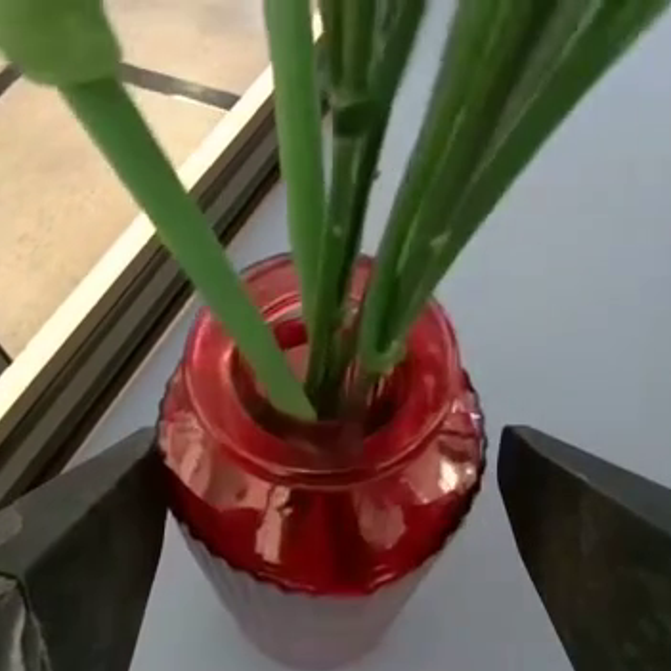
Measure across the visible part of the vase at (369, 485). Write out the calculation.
Physical span ~ 4.6 cm
Opposite edges: (168, 490), (479, 483)
Apparent span = sqrt((479 - 168)**2 + (490 - 483)**2) = 311 px
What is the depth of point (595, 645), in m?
0.079
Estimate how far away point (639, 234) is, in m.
0.256
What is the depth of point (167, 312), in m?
0.240
